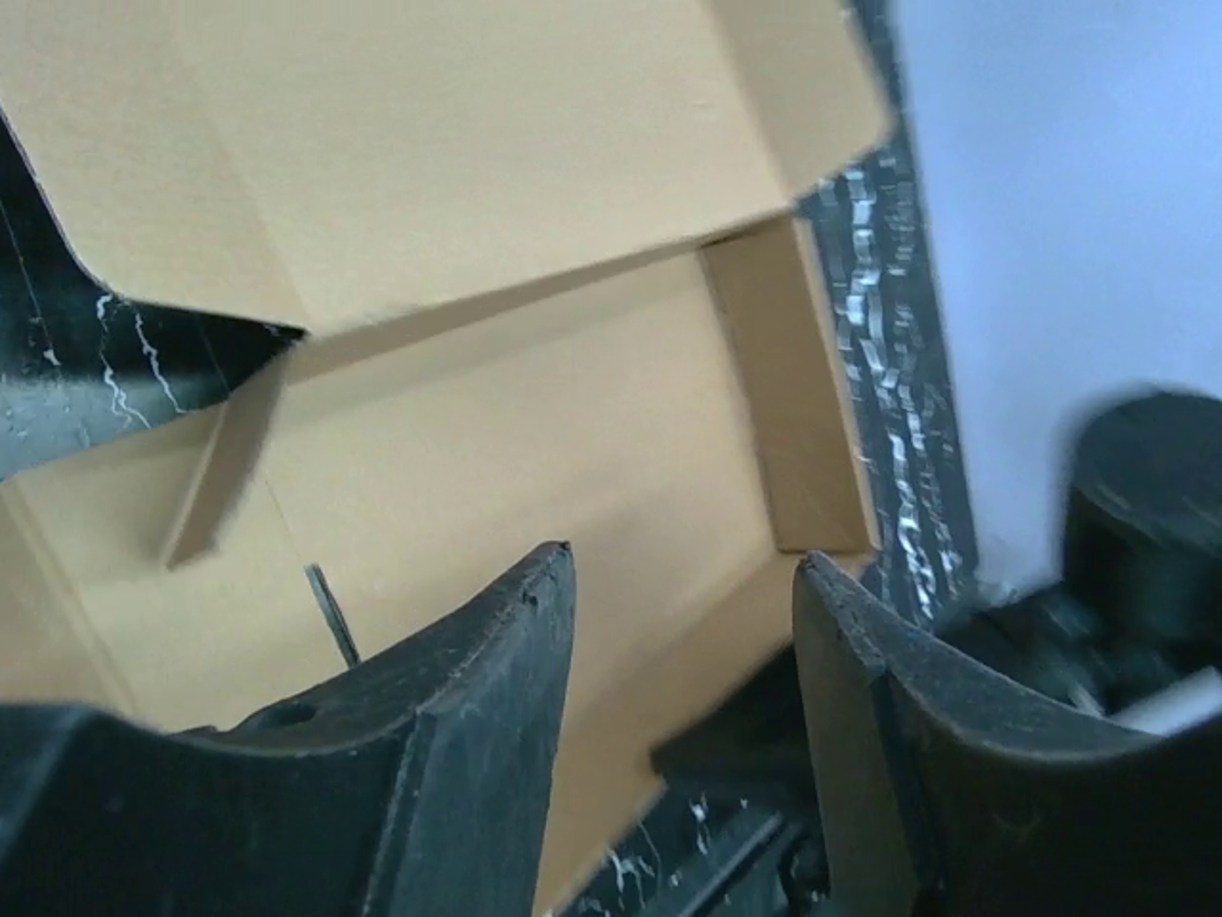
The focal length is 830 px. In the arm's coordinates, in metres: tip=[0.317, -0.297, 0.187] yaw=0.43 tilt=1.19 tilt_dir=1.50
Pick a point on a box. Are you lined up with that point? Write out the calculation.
Box: pixel (474, 186)
Spot straight below the gripper: (253, 545)
Gap right in the image ≈ 0.043 m
Gap up in the image ≈ 0.117 m
Image right, in the arm's axes = (cos(yaw), sin(yaw)) = (cos(0.43), sin(0.43)) = (0.909, 0.417)
Image up, in the arm's axes = (-sin(yaw), cos(yaw)) = (-0.417, 0.909)
Move = gap right × image right + gap up × image up = 0.043 × (0.909, 0.417) + 0.117 × (-0.417, 0.909) = (-0.010, 0.124) m
New position = tip + move = (0.317, -0.297) + (-0.010, 0.124) = (0.307, -0.173) m
Distance to move = √((-0.010)² + 0.124²) = 0.124 m
Lined up (within 0.02 m)? 0.124 ≥ 0.02, so no
